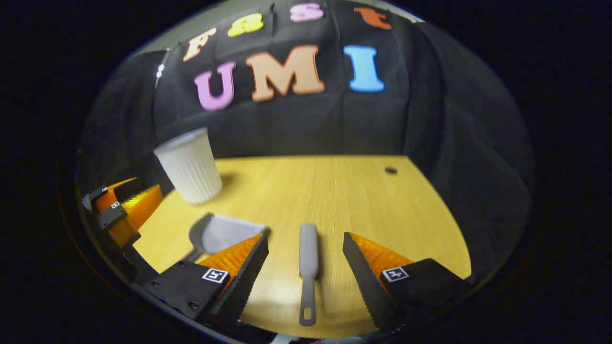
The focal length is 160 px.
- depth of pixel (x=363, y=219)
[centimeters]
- 30.8 centimeters
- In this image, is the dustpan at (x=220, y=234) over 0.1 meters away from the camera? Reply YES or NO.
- YES
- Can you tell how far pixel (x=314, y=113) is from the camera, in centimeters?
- 45.6 centimeters
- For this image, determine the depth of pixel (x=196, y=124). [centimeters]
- 52.5 centimeters
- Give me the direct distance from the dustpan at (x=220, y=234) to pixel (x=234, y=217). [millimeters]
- 62 millimeters
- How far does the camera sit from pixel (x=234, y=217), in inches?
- 13.6 inches
